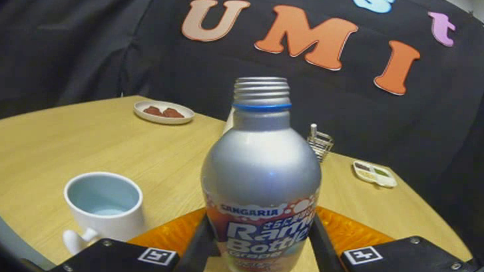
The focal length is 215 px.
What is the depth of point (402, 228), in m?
0.355
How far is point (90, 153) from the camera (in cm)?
33.7
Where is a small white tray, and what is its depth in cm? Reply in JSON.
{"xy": [373, 173], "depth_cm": 66.1}
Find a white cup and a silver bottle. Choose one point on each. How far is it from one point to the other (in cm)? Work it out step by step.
White cup: at (102, 206), depth ≈ 17.0 cm
Silver bottle: at (261, 171), depth ≈ 9.4 cm
Offset across the image ≈ 18.2 cm
Depth offset = 17.0 - 9.4 = 7.6 cm
Total distance = sqrt(offset across the image^2 + depth offset^2) = sqrt(18.2^2 + 7.6^2) = 19.7 cm
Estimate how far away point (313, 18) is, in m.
0.776
